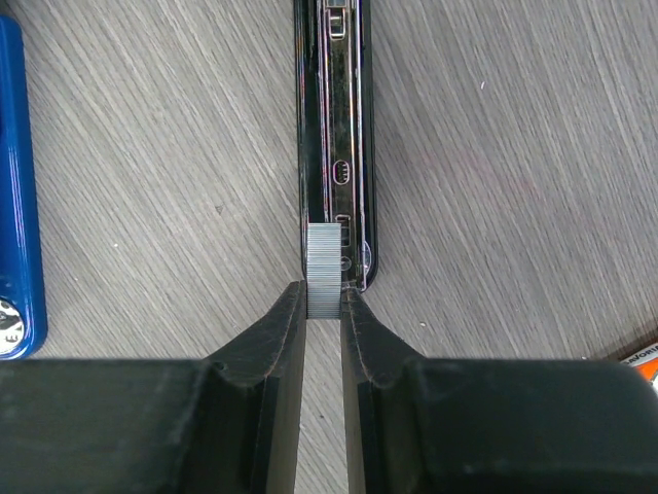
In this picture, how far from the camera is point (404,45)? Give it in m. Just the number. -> 0.177
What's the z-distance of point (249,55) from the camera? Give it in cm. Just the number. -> 17.3
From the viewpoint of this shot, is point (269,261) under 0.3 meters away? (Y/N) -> Y
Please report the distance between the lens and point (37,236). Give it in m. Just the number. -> 0.183
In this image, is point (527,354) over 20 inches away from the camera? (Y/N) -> N
